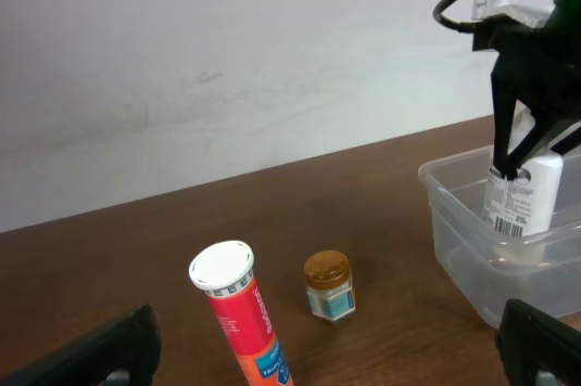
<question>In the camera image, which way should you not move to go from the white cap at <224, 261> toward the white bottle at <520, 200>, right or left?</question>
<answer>left</answer>
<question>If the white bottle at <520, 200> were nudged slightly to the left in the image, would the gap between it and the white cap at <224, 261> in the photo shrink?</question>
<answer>yes</answer>
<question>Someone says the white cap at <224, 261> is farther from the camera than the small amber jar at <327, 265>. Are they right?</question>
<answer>no</answer>
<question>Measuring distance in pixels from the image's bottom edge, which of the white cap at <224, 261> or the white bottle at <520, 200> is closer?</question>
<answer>the white cap</answer>
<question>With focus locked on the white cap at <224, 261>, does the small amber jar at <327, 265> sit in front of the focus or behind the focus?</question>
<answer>behind the focus</answer>
